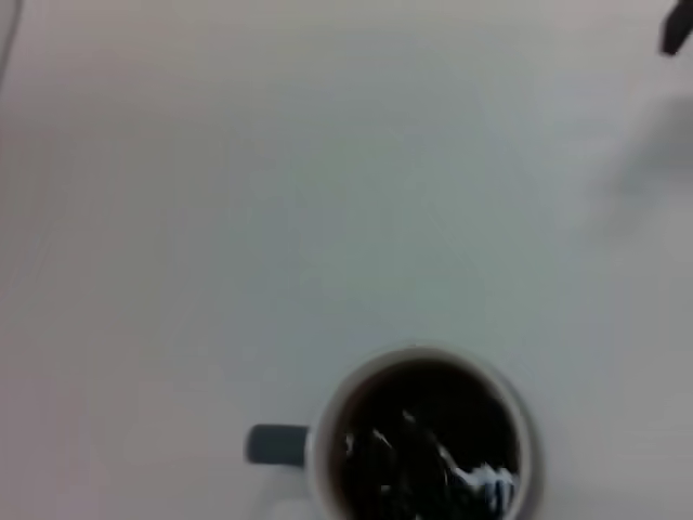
the camera and the point at (343, 287) less than 70 cm apart? Return a boolean. -> true
the camera and the point at (570, 88) less than 47 cm apart? Return a boolean. -> true
the camera and the point at (636, 286) less than 10 cm apart? Return a boolean. -> false
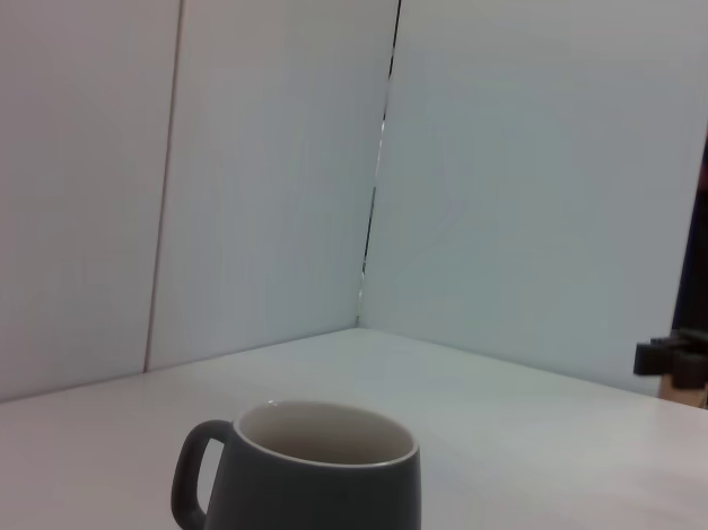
the camera and the point at (80, 85) less than 90 cm apart? Return a boolean. -> true
the camera and the point at (218, 139) less than 49 cm apart? Return a boolean. -> false
the camera and the point at (479, 402) less than 30 cm apart? Return a boolean. -> false
